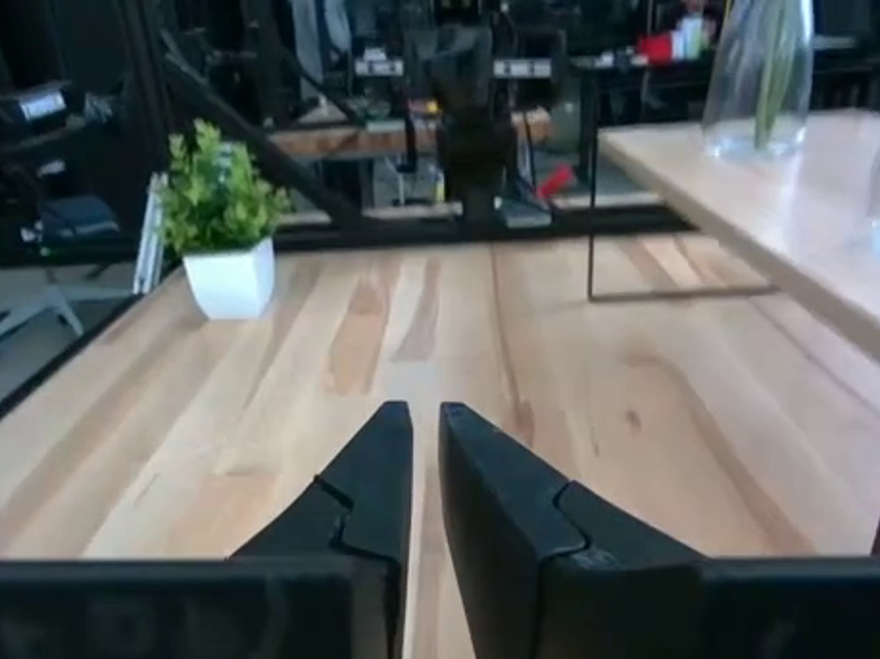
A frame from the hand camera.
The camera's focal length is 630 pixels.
Q: Am I right that the white pot at pixel x=229, y=275 is wider than 4 cm? Answer yes or no.
A: Yes.
Q: How far is the white pot at pixel x=229, y=275 from where the picture was taken? Give it in centimetres. Number only.
A: 56.8
